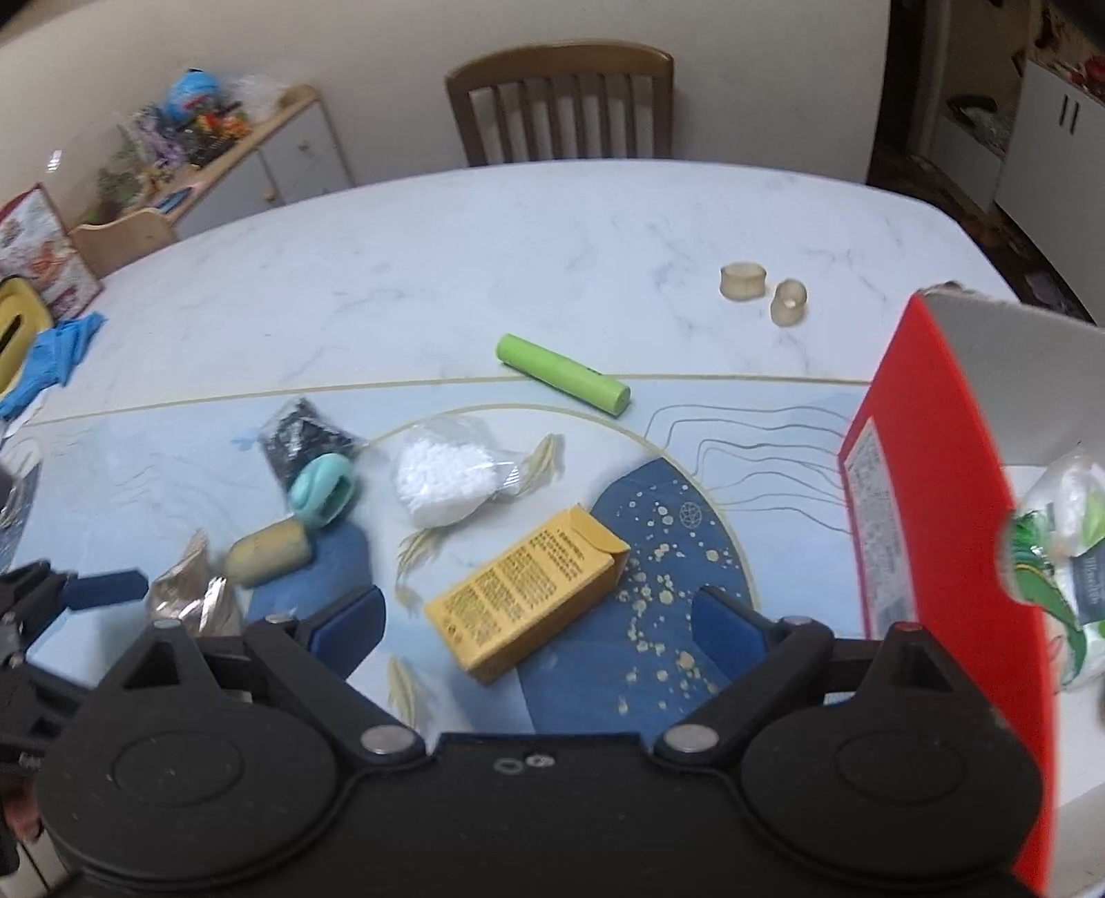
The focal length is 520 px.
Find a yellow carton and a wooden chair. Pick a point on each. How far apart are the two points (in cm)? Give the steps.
Yellow carton: pixel (529, 598), depth ≈ 18.8 cm
Wooden chair: pixel (551, 97), depth ≈ 86.4 cm
Offset in the image plane ≈ 82.7 cm
Depth offset = 86.4 - 18.8 = 67.6 cm
Total distance = √(offset in the image plane² + depth offset²) = √(82.7² + 67.6²) = 106.8 cm
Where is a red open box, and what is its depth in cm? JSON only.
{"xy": [931, 526], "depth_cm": 14.0}
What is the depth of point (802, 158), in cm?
93.6
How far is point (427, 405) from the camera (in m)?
0.290
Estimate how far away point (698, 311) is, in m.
0.305
